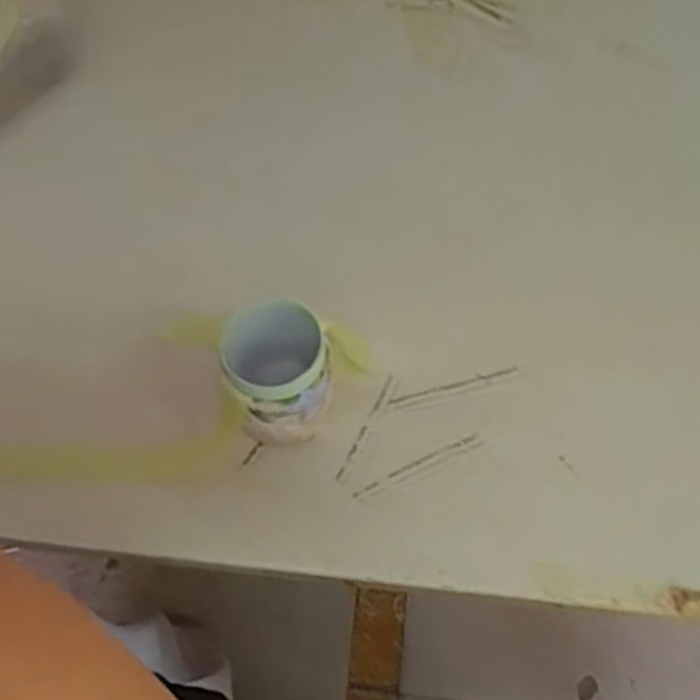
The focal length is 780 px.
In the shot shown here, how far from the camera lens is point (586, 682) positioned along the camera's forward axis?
115.0 centimetres

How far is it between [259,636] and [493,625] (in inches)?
13.78

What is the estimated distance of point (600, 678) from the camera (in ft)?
3.77

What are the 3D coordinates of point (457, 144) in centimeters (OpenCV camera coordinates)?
(10.5, -20.0, 76.5)

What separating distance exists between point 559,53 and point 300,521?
0.51 metres

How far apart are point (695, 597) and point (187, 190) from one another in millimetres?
542

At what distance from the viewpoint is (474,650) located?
1165 millimetres

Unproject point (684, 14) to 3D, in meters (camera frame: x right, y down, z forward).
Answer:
(0.311, -0.312, 0.730)

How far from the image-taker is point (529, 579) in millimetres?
515

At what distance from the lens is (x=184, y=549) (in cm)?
52.3

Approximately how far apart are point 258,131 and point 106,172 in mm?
145

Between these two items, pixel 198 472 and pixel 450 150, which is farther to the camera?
pixel 450 150

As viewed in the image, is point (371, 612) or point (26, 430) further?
point (371, 612)

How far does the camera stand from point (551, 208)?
2.627 ft

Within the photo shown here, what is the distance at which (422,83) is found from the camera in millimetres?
752

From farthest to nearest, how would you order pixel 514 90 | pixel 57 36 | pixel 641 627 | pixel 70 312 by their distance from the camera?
pixel 641 627, pixel 514 90, pixel 57 36, pixel 70 312

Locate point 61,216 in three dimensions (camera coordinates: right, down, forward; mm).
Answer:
(-269, -125, 728)

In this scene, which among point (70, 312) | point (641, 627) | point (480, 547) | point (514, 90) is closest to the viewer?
point (480, 547)

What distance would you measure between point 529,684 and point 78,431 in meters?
0.87

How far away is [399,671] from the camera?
114.6 cm

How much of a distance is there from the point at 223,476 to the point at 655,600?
0.979 feet

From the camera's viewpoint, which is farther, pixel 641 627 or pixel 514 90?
pixel 641 627

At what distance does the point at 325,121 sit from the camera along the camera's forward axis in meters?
0.73
